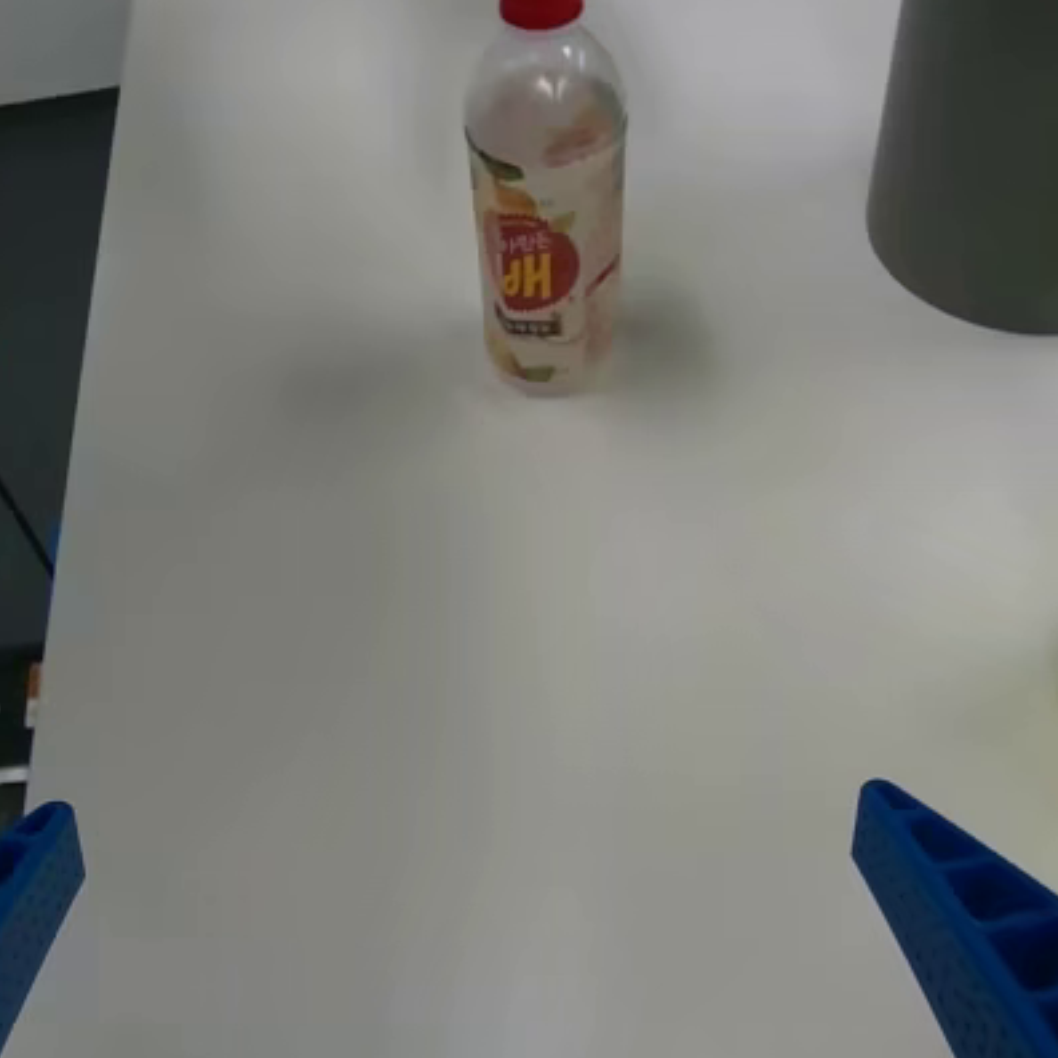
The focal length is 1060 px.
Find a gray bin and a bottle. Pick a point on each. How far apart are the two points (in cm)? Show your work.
Gray bin: at (1019, 6), depth ≈ 41.5 cm
Bottle: at (543, 204), depth ≈ 41.2 cm
Difference across the image ≈ 20.8 cm
Depth difference = 41.5 - 41.2 = 0.3 cm
Straight-line distance = √(difference across the image² + depth difference²) = √(20.8² + 0.3²) = 20.8 cm
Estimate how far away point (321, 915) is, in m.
0.380
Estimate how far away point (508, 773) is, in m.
0.408
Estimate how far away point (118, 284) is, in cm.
56.0
